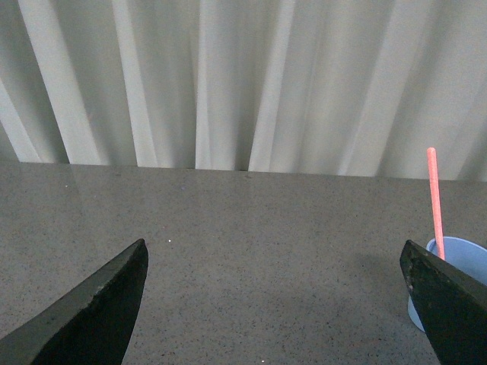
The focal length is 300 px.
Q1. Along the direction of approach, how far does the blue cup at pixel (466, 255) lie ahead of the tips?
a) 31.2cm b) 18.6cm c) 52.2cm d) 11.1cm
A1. b)

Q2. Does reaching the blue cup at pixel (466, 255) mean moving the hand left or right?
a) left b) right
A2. b)

